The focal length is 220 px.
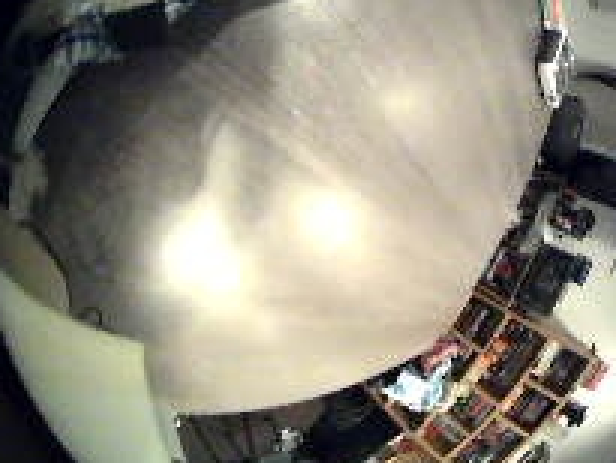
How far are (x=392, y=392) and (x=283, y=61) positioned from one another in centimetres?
149.6

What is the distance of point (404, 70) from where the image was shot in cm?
14.5

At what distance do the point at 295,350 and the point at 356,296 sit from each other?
0.295 ft

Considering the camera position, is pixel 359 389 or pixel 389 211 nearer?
pixel 389 211

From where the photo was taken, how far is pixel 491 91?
0.639ft

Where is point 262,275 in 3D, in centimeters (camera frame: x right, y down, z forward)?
(-3.6, 3.4, 18.6)

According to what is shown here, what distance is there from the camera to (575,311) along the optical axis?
0.912 meters

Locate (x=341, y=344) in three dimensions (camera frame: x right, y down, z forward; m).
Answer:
(0.034, 0.144, 0.279)

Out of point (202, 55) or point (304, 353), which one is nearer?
point (202, 55)

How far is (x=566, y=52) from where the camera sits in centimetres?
16.0

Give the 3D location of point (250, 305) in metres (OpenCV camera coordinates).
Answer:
(-0.049, 0.061, 0.194)

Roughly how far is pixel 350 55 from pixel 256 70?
0.067 m

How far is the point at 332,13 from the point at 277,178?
0.120 meters

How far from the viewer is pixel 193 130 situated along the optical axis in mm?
123

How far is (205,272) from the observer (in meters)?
0.166

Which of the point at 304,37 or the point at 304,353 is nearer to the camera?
the point at 304,37

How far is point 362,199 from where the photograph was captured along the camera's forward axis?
7.53 inches

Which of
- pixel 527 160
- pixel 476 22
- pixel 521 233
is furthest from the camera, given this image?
pixel 521 233

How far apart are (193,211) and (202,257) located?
0.033 metres

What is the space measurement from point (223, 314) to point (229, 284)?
0.031 metres

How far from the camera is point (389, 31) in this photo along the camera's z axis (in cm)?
12.5

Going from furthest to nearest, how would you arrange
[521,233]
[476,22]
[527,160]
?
1. [521,233]
2. [527,160]
3. [476,22]

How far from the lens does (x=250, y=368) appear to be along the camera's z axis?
0.755 feet
